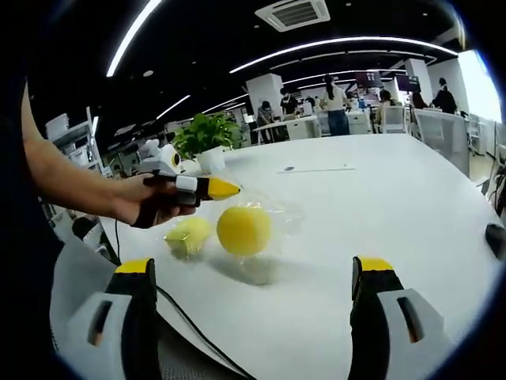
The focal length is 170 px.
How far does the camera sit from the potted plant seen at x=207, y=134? 78.0 cm
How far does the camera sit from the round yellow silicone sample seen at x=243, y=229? 24.1 cm
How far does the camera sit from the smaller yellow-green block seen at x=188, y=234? 32.0 cm
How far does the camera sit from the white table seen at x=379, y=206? 28.5 cm
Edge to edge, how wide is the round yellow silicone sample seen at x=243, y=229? 8.7 cm
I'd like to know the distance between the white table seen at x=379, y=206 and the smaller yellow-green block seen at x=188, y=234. 41.6 cm
